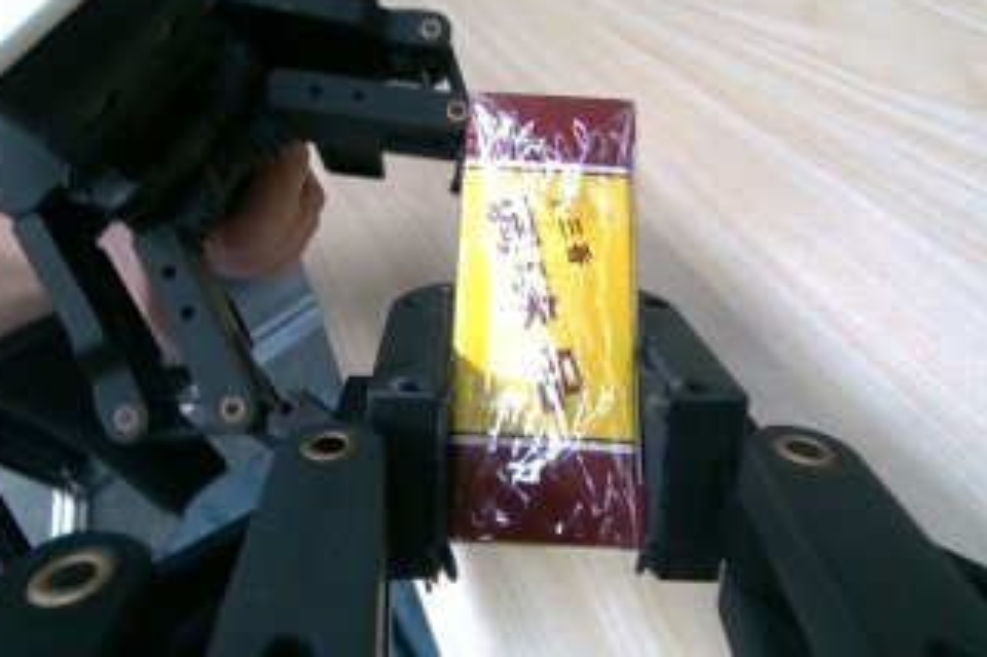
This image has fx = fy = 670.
Planning a pinch grasp: is the small packet narrower than the 14 mm finger gap? Yes or no? No
How long is the small packet, as best you can tell? 65 mm
